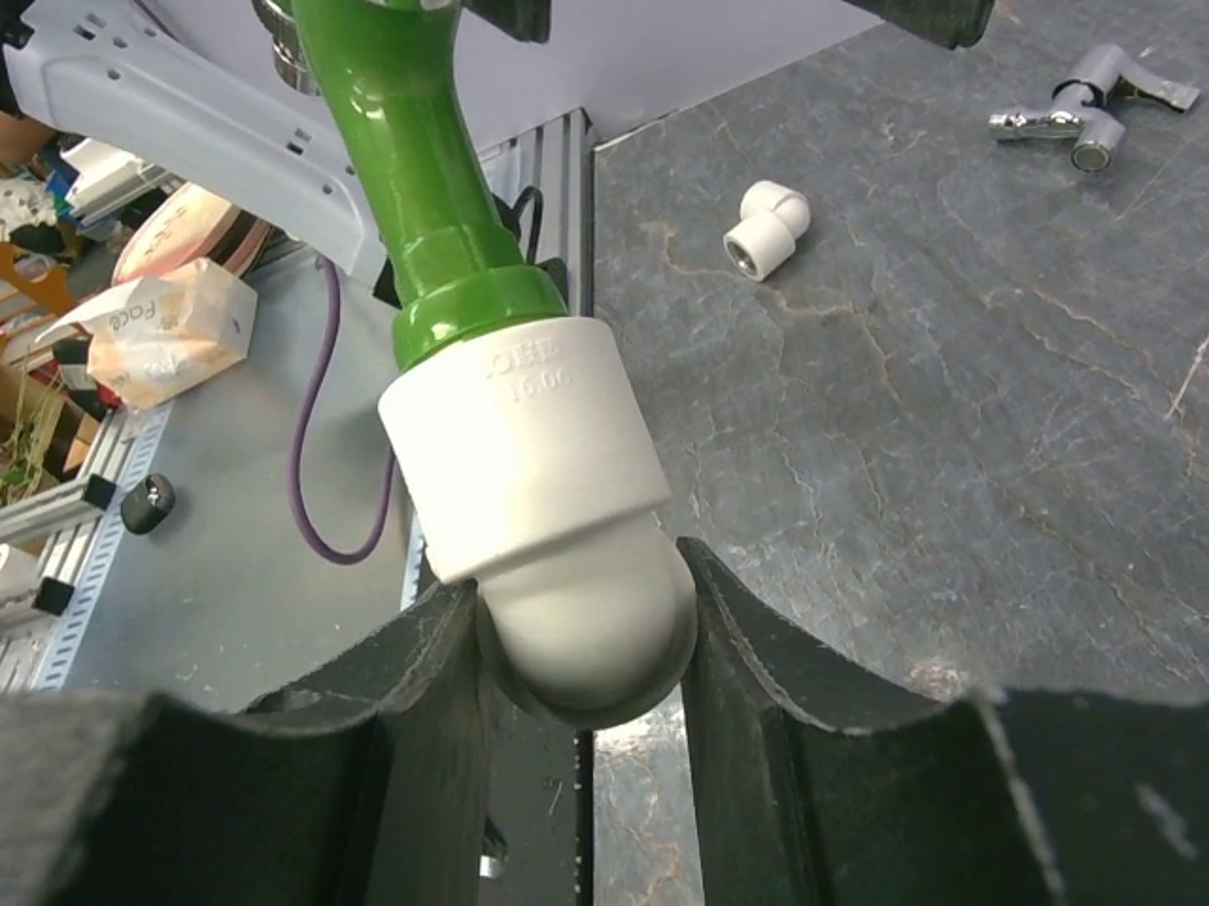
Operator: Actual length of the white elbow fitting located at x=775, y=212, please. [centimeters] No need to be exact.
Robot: 6 centimeters
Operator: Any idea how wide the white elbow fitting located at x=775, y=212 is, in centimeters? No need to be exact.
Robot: 4 centimeters
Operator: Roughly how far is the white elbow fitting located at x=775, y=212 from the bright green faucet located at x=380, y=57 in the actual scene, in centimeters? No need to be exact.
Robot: 39 centimeters
